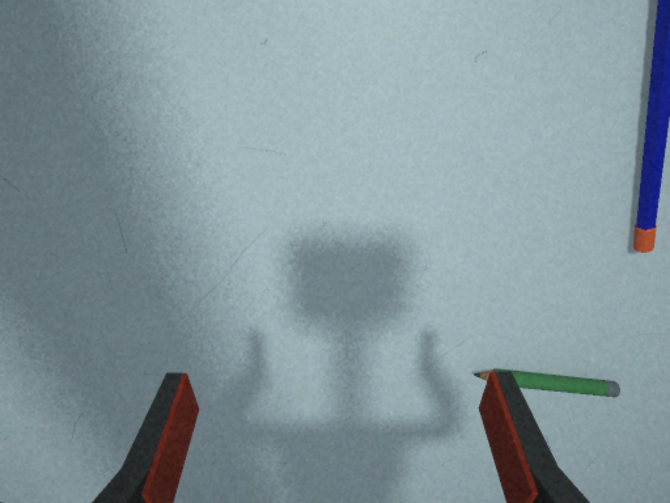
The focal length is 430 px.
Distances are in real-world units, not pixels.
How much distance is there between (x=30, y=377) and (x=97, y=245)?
4.56 inches

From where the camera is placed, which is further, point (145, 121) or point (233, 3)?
point (145, 121)

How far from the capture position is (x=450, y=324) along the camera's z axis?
0.741 feet

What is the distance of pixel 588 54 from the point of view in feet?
0.476

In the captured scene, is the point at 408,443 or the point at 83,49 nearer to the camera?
the point at 83,49

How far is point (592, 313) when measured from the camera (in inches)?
8.79

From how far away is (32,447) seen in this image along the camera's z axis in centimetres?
29.3

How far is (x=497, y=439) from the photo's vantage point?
0.340 feet

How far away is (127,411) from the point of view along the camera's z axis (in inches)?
10.61

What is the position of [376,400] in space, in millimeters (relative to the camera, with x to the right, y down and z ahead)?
(25, 91, 267)

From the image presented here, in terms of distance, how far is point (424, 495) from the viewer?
35.2cm

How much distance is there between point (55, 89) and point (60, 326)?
0.414 ft

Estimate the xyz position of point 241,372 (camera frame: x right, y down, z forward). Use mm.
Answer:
(-53, 69, 247)

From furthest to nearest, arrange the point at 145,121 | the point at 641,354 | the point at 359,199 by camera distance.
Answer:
the point at 641,354
the point at 359,199
the point at 145,121

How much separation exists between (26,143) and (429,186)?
0.503 feet

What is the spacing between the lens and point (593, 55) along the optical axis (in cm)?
14.5

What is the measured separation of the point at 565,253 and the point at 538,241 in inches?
0.64
